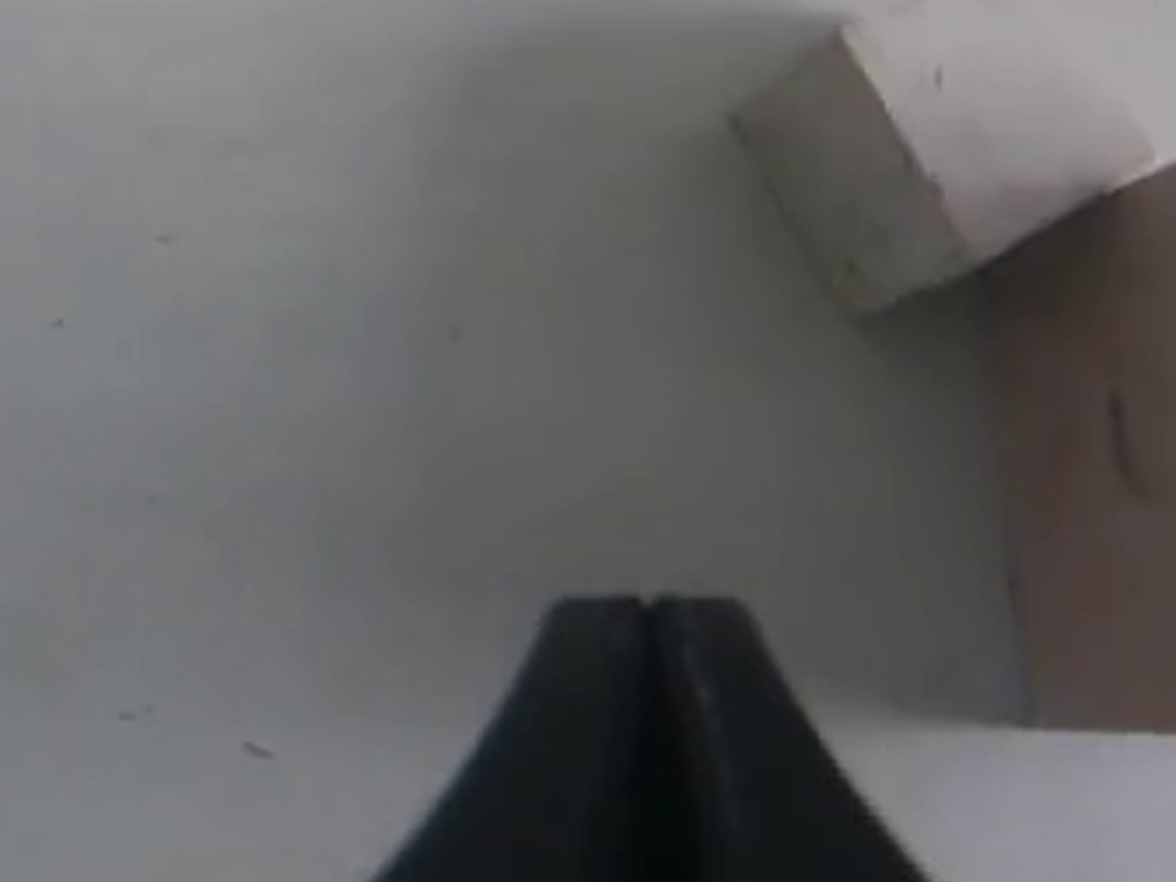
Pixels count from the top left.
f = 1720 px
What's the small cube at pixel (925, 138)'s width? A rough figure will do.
5 cm.

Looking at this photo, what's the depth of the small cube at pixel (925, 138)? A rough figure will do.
25 cm.

